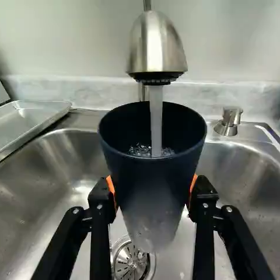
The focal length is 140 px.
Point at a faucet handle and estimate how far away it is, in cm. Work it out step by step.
Position in the image: (229, 122)
Edge pixels: (224, 135), (231, 106)
Size in pixels = √((231 - 224)² + (135 - 106)²) = 30 px
Physical size ≈ 6.9 cm
Distance from the camera = focal length × physical size / size in pixels = 140 × 6.9 / 30 = 32.2 cm
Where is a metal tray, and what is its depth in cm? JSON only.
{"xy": [14, 131], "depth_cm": 35.6}
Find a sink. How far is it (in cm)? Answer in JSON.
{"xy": [70, 170], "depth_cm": 41.7}
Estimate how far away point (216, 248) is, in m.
0.330
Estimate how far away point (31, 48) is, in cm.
41.0
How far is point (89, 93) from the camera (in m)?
0.438
